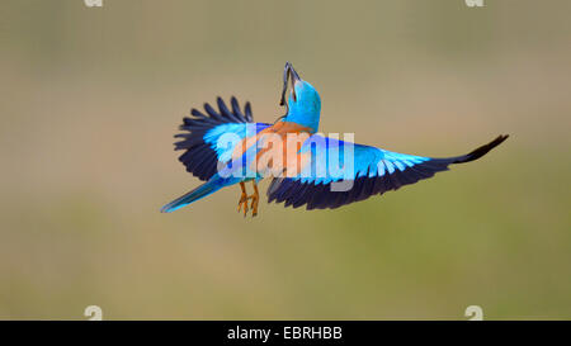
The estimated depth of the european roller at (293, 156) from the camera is 1.26 meters.
